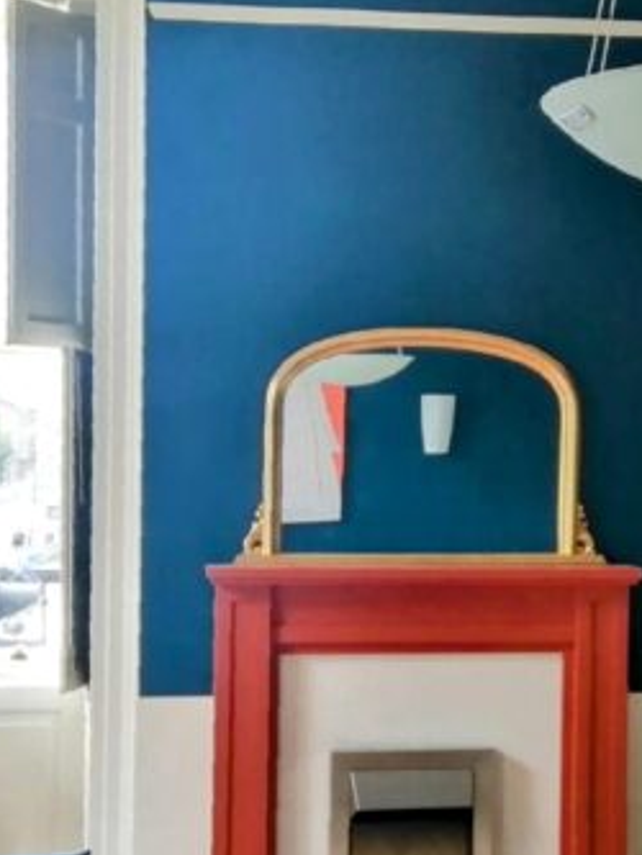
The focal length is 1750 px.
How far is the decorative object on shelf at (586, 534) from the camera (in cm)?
558.2
